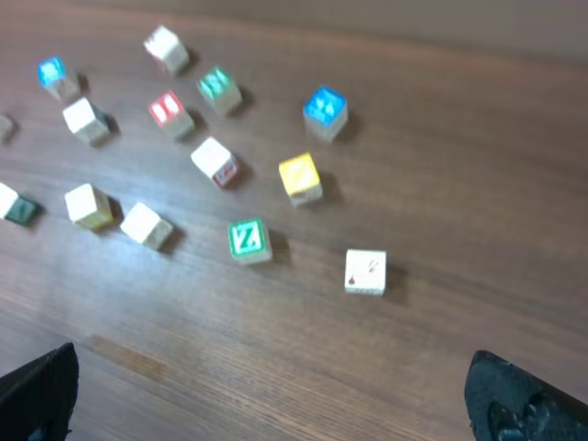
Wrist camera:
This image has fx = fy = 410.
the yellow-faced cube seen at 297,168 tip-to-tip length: 4.1cm
